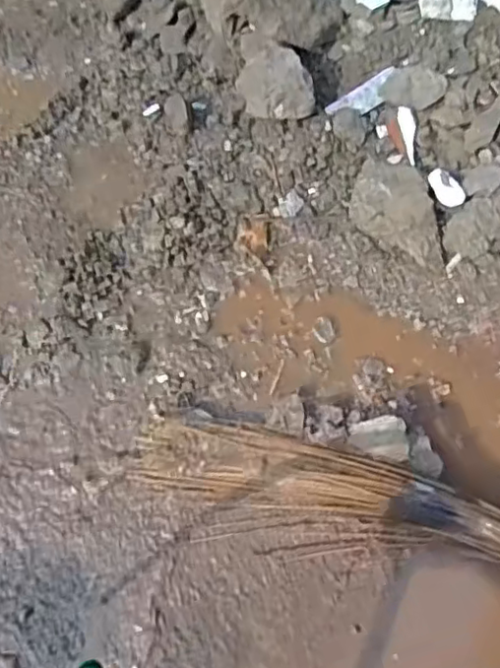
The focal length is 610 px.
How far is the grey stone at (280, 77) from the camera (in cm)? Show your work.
Endpoints: (235, 81), (313, 81)
Actual size: about 9.4 cm
Size in the image = 313 - 235 = 78 px
Distance from the camera = focal length * actual size / size in the image = 610 * 9.4 / 78 = 73.5 cm
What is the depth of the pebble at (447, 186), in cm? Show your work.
Endpoints: (432, 170), (459, 206)
Actual size: about 5.3 cm
Size in the image = sqrt((459 - 432)^2 + (206 - 170)^2) = 45 px
Distance from the camera = focal length * actual size / size in the image = 610 * 5.3 / 45 = 71.8 cm
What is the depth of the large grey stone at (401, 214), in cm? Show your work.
Endpoints: (366, 160), (441, 267)
Actual size: about 15.3 cm
Size in the image = sqrt((441 - 366)^2 + (267 - 160)^2) = 131 px
Distance from the camera = focal length * actual size / size in the image = 610 * 15.3 / 131 = 71.2 cm
